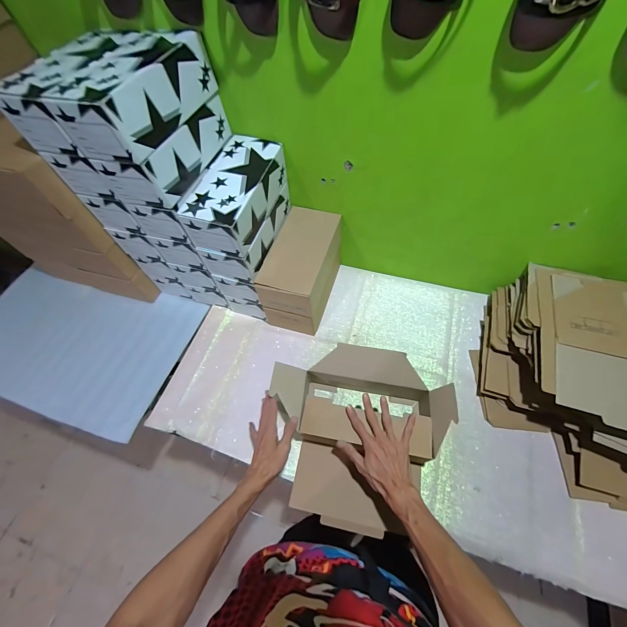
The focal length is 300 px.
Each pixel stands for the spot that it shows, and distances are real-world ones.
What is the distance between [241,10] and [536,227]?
689 mm

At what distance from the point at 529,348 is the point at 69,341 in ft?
4.084

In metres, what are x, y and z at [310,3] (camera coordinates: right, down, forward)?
(-0.005, -0.455, 0.434)

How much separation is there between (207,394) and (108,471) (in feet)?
3.628

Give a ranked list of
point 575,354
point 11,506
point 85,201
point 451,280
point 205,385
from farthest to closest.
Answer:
point 11,506 → point 451,280 → point 205,385 → point 85,201 → point 575,354

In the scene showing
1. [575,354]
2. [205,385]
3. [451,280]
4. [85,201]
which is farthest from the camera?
[451,280]

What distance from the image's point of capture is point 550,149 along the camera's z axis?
0.511 m

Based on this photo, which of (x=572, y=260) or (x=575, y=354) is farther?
(x=572, y=260)

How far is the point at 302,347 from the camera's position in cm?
82.0

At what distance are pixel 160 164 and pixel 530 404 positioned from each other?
0.874m

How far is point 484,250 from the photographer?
2.422 ft

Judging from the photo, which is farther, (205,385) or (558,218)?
(205,385)

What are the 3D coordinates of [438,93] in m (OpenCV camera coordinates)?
(0.214, -0.377, 0.506)

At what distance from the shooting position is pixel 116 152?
486mm

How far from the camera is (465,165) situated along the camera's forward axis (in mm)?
595

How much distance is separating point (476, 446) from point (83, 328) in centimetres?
114.7

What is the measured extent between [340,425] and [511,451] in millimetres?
395

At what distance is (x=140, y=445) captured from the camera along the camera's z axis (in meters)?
1.416

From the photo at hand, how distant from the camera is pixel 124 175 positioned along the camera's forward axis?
1.739 ft

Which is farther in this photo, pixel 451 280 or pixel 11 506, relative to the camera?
pixel 11 506

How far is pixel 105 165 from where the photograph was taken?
20.51 inches

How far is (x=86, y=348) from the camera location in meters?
0.883

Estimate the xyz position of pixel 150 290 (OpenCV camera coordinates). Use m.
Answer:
(-0.506, -0.072, 0.916)
